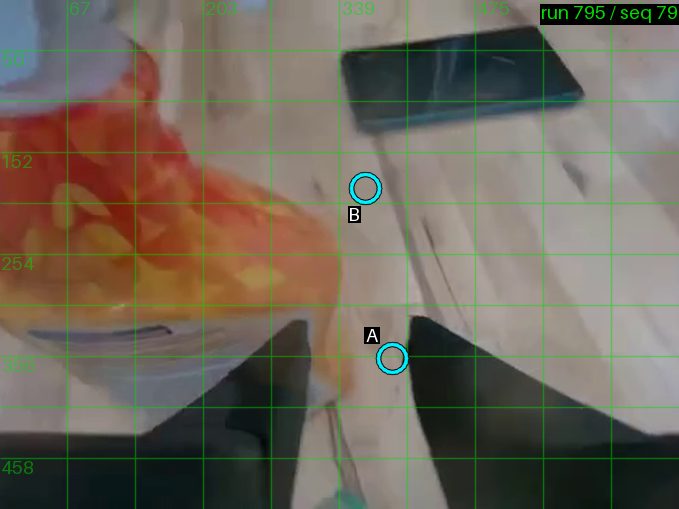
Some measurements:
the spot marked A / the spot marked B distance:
13.5 cm.
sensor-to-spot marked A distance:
26.6 cm.
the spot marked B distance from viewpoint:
34.5 cm.
